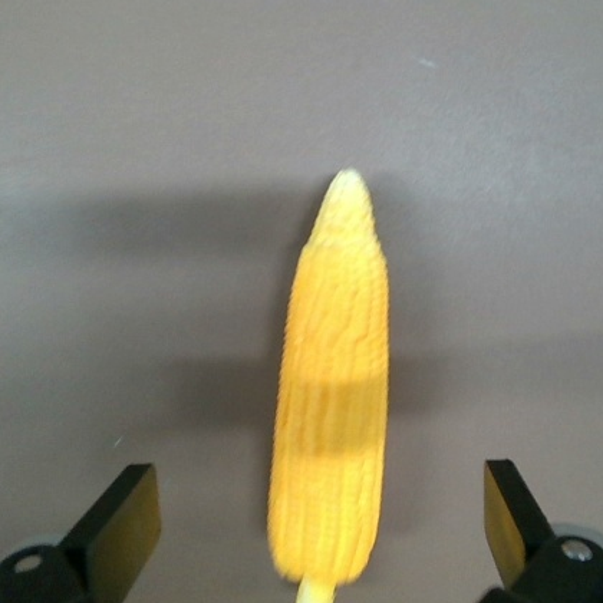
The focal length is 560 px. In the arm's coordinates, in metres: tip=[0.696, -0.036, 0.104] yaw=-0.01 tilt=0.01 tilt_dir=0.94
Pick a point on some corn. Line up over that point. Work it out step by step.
Corn: at (332, 407)
Going straight down, the gripper lands at: (331, 397)
Error right in the image: about 0.000 m
Error up in the image: about -0.004 m
Image right, in the arm's axes = (cos(yaw), sin(yaw)) = (cos(-0.01), sin(-0.01)) = (1.000, -0.010)
Image up, in the arm's axes = (-sin(yaw), cos(yaw)) = (0.010, 1.000)
Move = error right * image right + error up * image up = 0.000 * (1.000, -0.010) + (-0.004) * (0.010, 1.000) = (0.000, -0.004) m
New position = tip + move = (0.696, -0.036) + (0.000, -0.004) = (0.696, -0.040) m
Length of the move = sqrt(0.000^2 + (-0.004)^2) = 0.004 m
Lined up before the move (within 0.02 m)? 0.004 < 0.02, so yes
